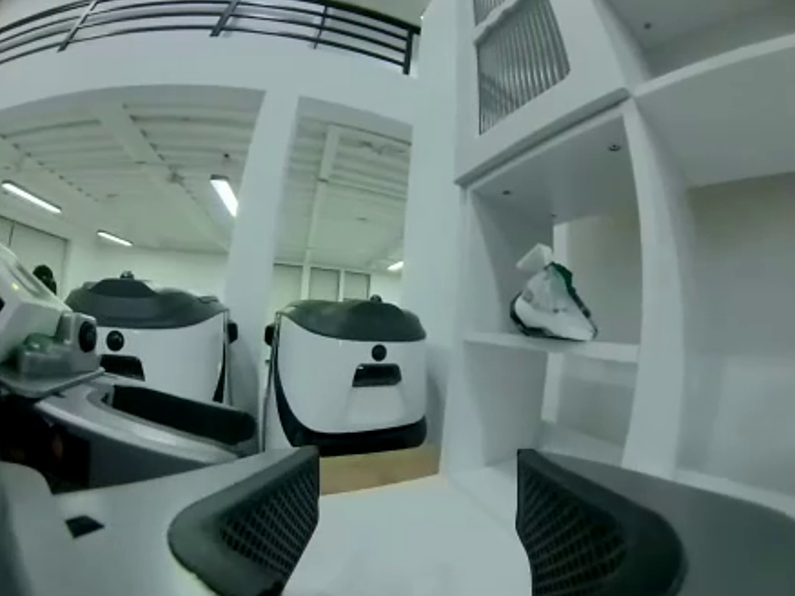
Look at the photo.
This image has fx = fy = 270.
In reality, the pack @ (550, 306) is 7.2 centimeters wide.
